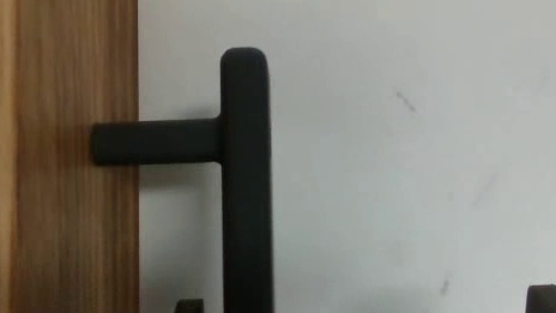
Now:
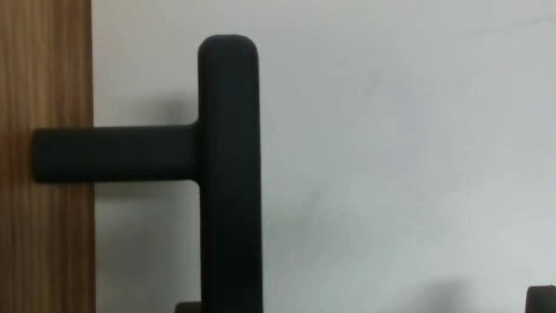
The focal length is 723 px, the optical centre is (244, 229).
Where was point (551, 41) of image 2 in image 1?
out of view
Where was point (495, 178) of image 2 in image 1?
out of view
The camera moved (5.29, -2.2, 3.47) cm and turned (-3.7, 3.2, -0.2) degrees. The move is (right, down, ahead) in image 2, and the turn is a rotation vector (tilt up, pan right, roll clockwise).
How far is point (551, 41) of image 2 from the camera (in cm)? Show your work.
Match in image 1: out of view, so can't triangulate
Estimated depth ≈ 22.2 cm
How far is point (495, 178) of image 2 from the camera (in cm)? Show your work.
Match in image 1: out of view, so can't triangulate
Estimated depth ≈ 22.2 cm
